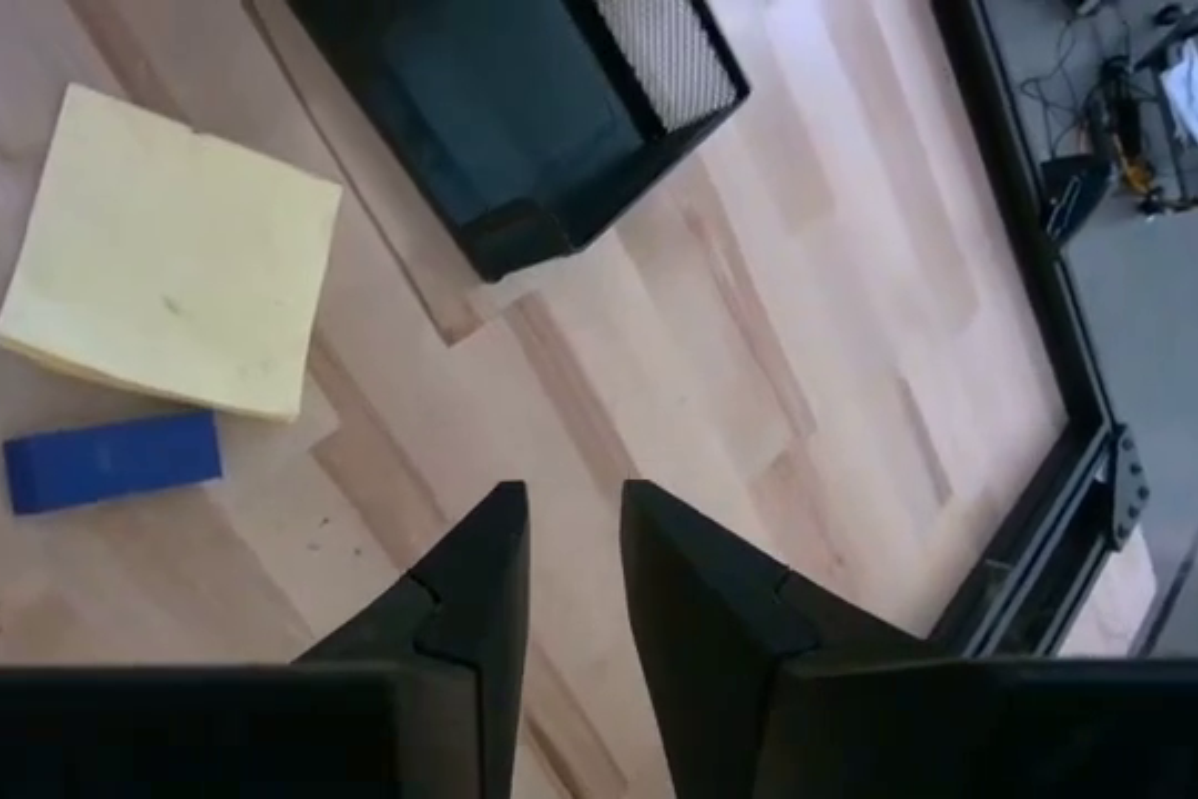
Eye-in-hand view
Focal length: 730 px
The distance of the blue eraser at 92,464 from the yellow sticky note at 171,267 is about 0.06 m.
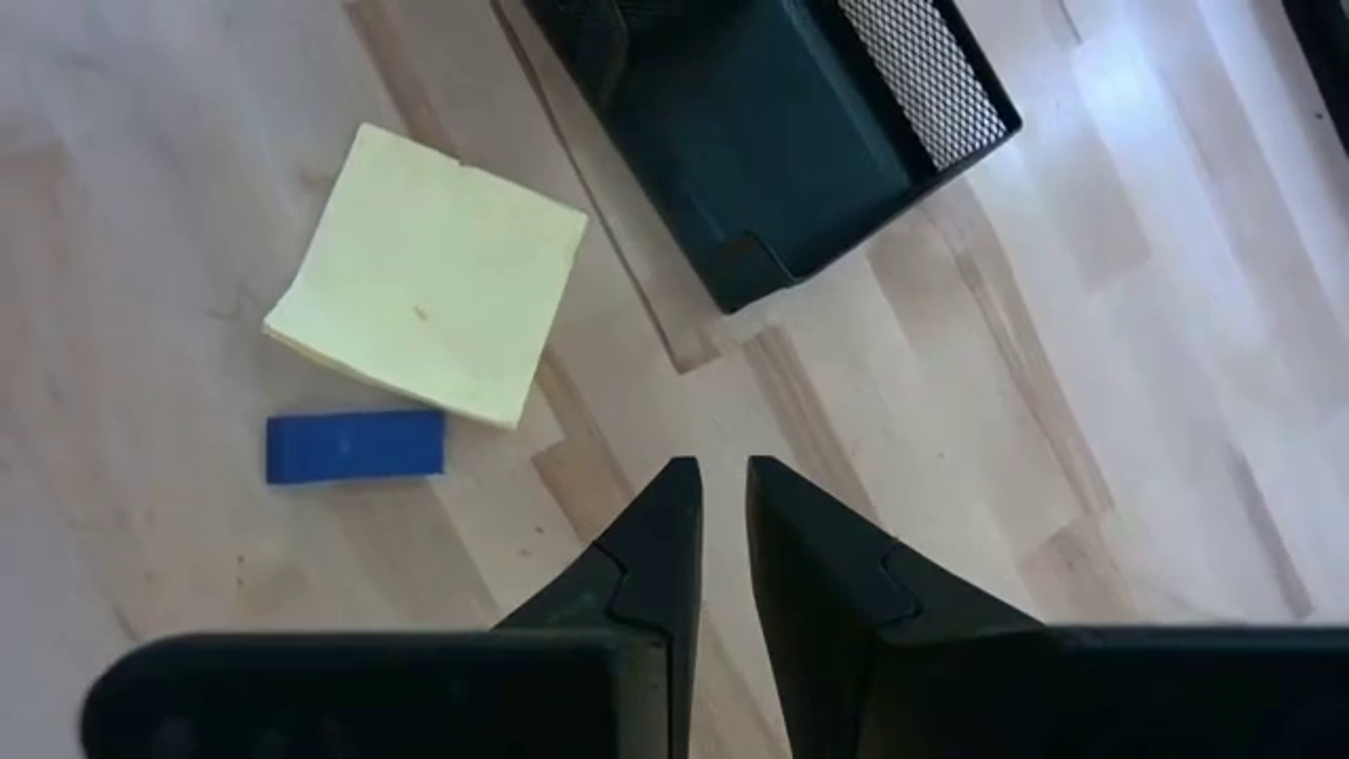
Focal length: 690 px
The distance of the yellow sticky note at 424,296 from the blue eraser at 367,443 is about 0.05 m.
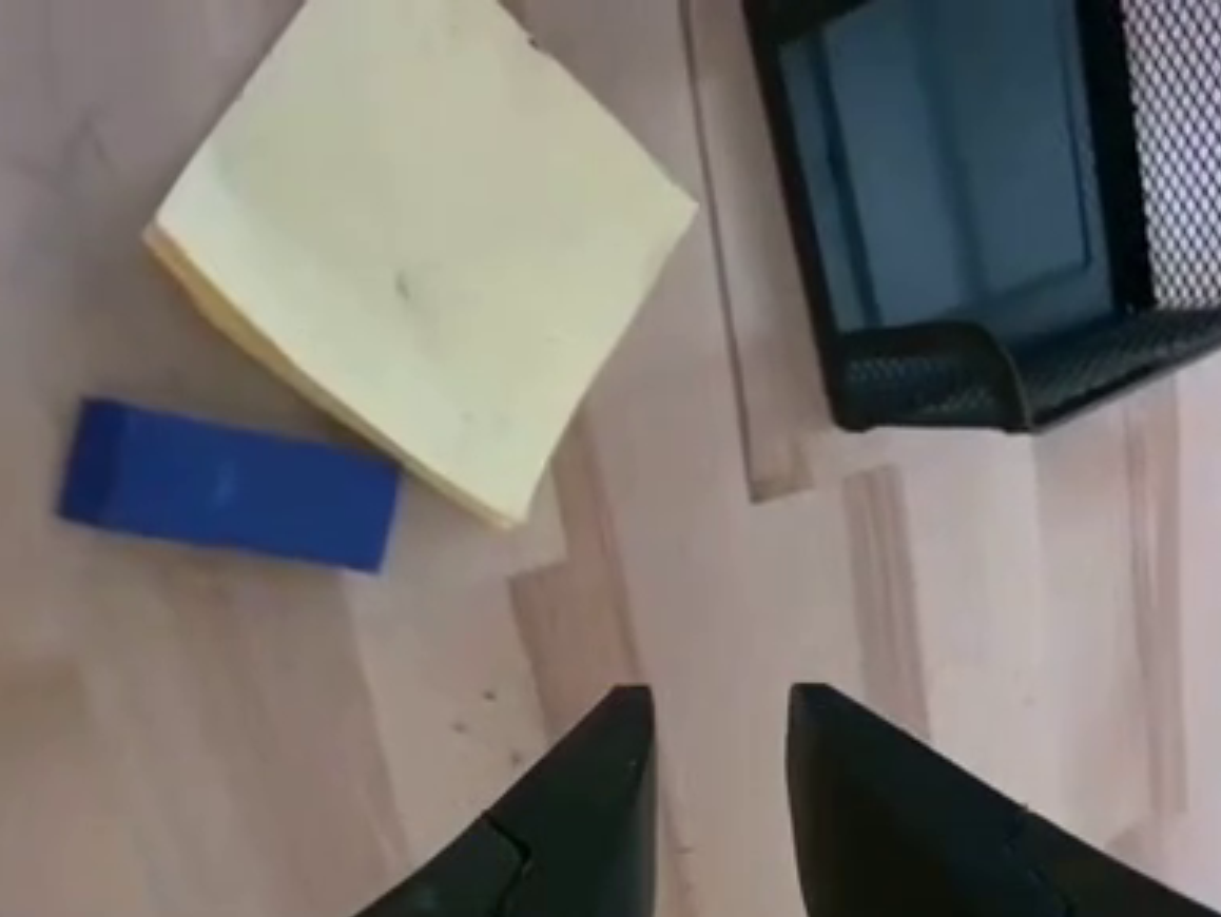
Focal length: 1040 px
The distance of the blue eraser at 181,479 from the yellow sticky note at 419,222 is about 0.06 m.
